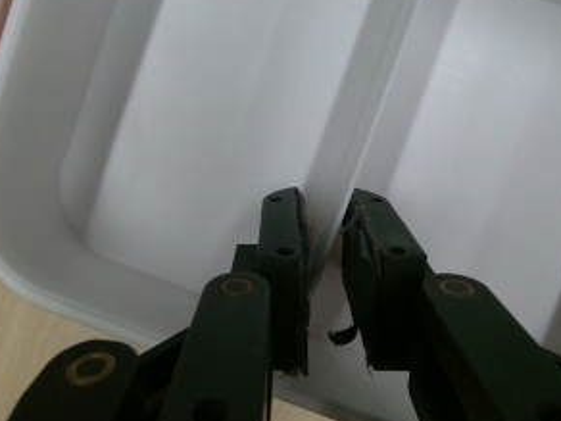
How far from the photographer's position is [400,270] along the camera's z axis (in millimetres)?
74

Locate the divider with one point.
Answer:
(369, 99)

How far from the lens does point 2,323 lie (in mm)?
235

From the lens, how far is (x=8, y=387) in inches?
9.34

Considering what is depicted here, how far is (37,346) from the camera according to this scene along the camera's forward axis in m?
0.234
